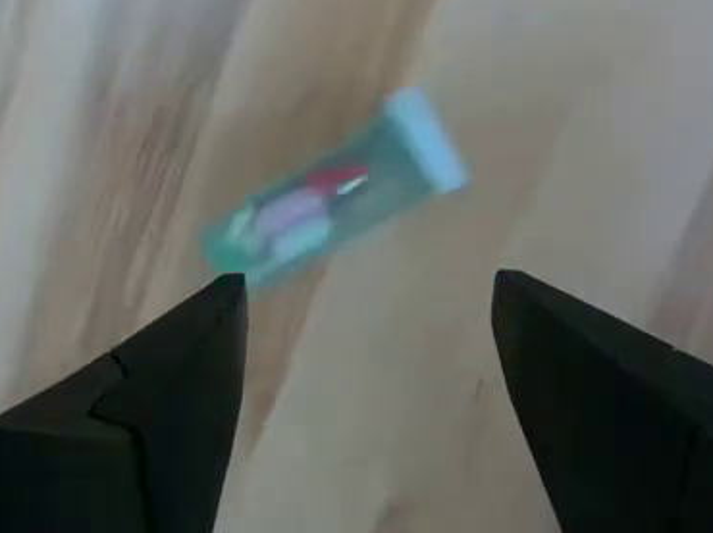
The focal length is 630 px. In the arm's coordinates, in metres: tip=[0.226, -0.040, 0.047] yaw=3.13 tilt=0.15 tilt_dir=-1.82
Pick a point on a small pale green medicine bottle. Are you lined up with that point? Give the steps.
Small pale green medicine bottle: pixel (326, 206)
Spot straight below the gripper: (343, 219)
Gap right in the image: about -0.005 m
Gap up in the image: about 0.004 m
Image right, in the arm's axes = (cos(yaw), sin(yaw)) = (cos(3.13), sin(3.13)) = (-1.000, 0.012)
Image up, in the arm's axes = (-sin(yaw), cos(yaw)) = (-0.012, -1.000)
Move = gap right * image right + gap up * image up = -0.005 * (-1.000, 0.012) + 0.004 * (-0.012, -1.000) = (0.005, -0.004) m
Target = tip + move = (0.226, -0.040) + (0.005, -0.004) = (0.231, -0.044) m
Distance to move = sqrt(0.005^2 + (-0.004)^2) = 0.006 m
Lined up (within 0.02 m)? 0.006 < 0.02, so yes
